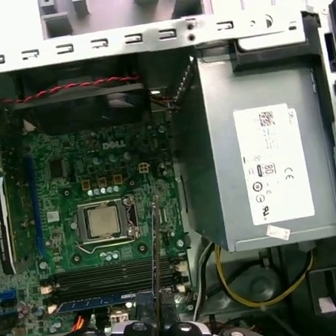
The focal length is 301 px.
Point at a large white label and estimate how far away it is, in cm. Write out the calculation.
Location: (274, 162)
Edges: (263, 106), (284, 220)
Size in pixels = sqrt((284 - 263)^2 + (220 - 106)^2) = 116 px
Actual size ≈ 7.8 cm
Depth = focal length * actual size / size in pixels = 301 * 7.8 / 116 = 20.2 cm
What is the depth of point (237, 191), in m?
0.20
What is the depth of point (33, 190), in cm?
33.3
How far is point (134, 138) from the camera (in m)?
0.34
